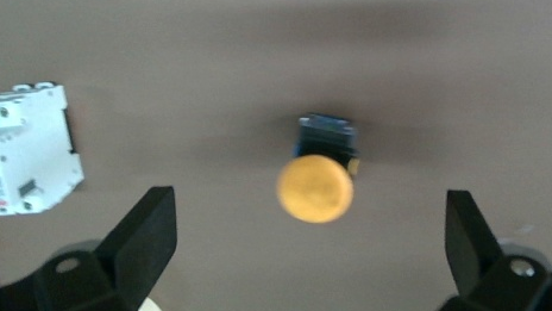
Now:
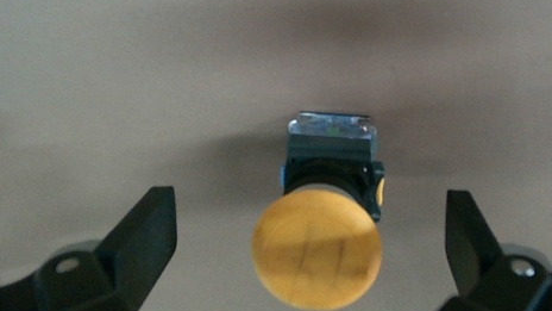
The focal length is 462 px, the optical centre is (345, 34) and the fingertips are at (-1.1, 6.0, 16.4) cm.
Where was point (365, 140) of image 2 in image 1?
[347, 135]
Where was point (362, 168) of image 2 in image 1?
[344, 151]
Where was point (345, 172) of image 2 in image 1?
[334, 150]
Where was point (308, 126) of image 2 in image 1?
[314, 123]
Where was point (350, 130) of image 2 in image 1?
[339, 128]
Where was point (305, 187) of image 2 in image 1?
[308, 156]
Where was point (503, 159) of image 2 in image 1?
[433, 147]
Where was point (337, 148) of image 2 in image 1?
[330, 137]
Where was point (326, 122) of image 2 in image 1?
[325, 121]
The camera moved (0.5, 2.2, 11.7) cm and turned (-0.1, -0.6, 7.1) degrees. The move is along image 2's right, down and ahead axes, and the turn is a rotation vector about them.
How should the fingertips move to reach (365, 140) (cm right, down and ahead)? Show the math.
In image 1: (347, 135)
Lens distortion: small
Without the rotation = (347, 135) rotated by (0.1, 0.6, -7.1) degrees = (364, 133)
Disparity in y = 133 - 140 = -7 px, too small to triangulate
Estimated depth: about 18.6 cm
Right of the camera = (x - centre x) * depth / focal length = (365 - 345) * 18.6 / 462 = 0.8 cm
Down from the camera = (y - centre y) * depth / focal length = (140 - 34) * 18.6 / 462 = 4.3 cm
From the fingertips = (right, down, depth) - fingertips = (0.8, 4.3, 18.6) - (-1.1, 6.0, 16.4) = (1.9, -1.7, 2.2) cm
Between the fingers? no
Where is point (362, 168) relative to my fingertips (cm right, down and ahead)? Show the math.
In image 1: (344, 151)
Lens distortion: small
Without the rotation = (344, 151) rotated by (0.1, 0.6, -7.1) degrees = (363, 149)
Disparity in y = 149 - 168 = -19 px
Pixels from centre = 149 - 34 = 115 px
Depth = (focal length * move down - pixels from centre * move ahead) / disparity = (462 * 2.2 - 115 * 11.7) / (-19) = (1016.4 - 1345.5) / (-19) = -329.1 / (-19) = 17.3 cm
Right of the camera = (x - centre x) * depth / focal length = (362 - 345) * 17.3 / 462 = 0.6 cm
Down from the camera = (y - centre y) * depth / focal length = (168 - 34) * 17.3 / 462 = 5.0 cm
From the fingertips = (right, down, depth) - fingertips = (0.6, 5.0, 17.3) - (-1.1, 6.0, 16.4) = (1.7, -1.0, 0.9) cm
Between the fingers? maybe
